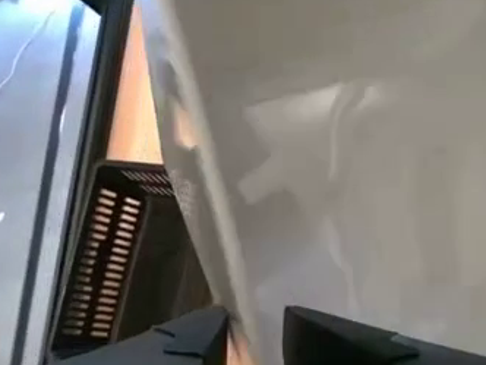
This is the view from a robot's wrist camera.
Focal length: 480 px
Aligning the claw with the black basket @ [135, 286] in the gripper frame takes 8 cm left and 10 cm down.
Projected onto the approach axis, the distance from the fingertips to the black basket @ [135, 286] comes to 25 cm.
